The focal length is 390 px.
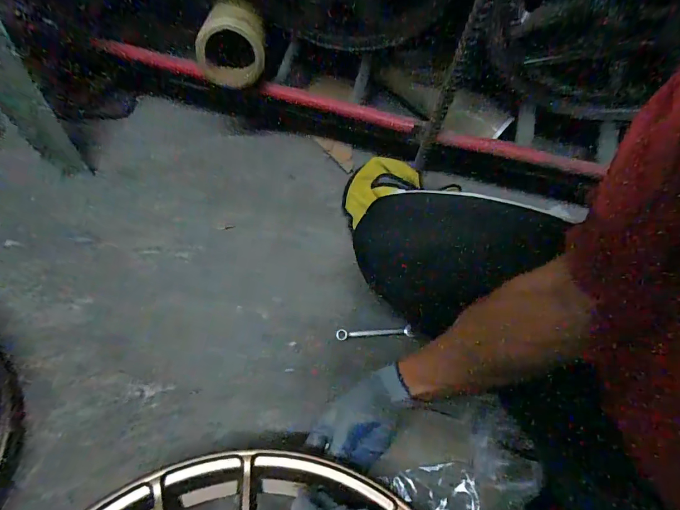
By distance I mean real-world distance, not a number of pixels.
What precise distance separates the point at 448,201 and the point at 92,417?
0.64 meters

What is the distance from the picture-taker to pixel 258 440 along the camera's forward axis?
1.974 ft

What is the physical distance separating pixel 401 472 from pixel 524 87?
641 mm

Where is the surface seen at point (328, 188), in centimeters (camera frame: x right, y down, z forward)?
(-2.3, -12.8, 74.2)

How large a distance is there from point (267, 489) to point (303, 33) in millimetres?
583

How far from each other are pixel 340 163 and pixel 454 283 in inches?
15.34

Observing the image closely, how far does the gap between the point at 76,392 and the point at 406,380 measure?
1.779 feet

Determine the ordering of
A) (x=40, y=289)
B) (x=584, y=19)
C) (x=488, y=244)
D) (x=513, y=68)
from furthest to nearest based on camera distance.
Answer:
(x=40, y=289)
(x=513, y=68)
(x=584, y=19)
(x=488, y=244)

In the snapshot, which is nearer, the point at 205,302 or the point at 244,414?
the point at 244,414

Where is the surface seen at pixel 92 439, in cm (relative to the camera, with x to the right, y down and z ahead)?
(-39.1, 29.2, 60.9)

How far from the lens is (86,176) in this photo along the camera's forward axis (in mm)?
704

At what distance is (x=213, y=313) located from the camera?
67.1 centimetres

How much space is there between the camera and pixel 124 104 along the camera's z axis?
0.71 meters

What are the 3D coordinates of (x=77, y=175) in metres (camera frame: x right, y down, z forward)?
(-0.476, -0.145, 0.699)

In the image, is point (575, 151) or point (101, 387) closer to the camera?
point (101, 387)

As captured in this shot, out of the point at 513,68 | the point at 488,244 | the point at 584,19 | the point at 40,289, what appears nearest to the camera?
the point at 488,244

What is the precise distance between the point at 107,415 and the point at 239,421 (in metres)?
0.21

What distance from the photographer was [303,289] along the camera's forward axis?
68.5cm

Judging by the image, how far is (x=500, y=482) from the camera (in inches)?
22.49

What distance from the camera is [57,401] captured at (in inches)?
24.40

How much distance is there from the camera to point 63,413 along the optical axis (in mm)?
617

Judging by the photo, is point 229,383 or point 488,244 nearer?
point 488,244

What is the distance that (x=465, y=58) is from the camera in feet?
1.87
